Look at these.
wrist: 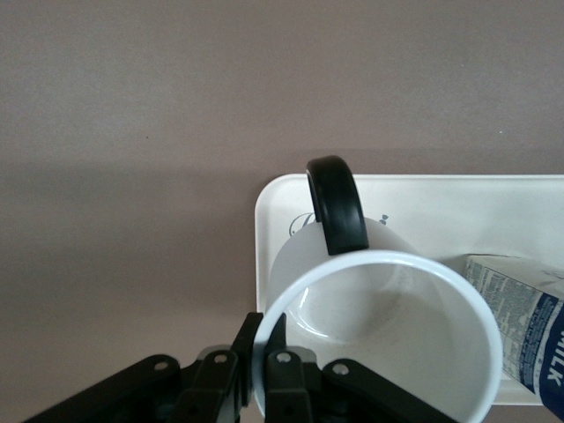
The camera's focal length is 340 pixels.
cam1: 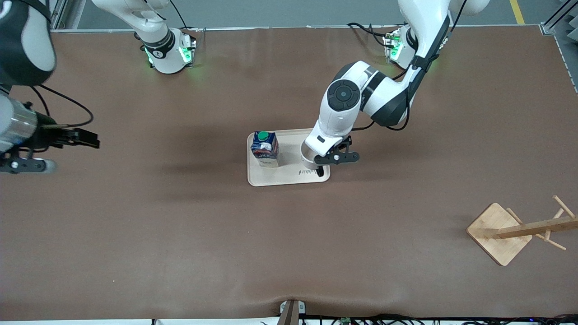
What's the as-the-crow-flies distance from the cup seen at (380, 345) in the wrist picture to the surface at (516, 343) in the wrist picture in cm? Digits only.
10.5

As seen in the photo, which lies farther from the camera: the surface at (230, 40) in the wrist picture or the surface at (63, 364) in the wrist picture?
surface at (63, 364) in the wrist picture

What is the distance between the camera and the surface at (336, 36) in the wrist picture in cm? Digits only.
27.5

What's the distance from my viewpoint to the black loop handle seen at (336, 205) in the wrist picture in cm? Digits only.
12.7

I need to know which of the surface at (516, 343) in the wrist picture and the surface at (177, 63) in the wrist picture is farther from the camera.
surface at (177, 63) in the wrist picture

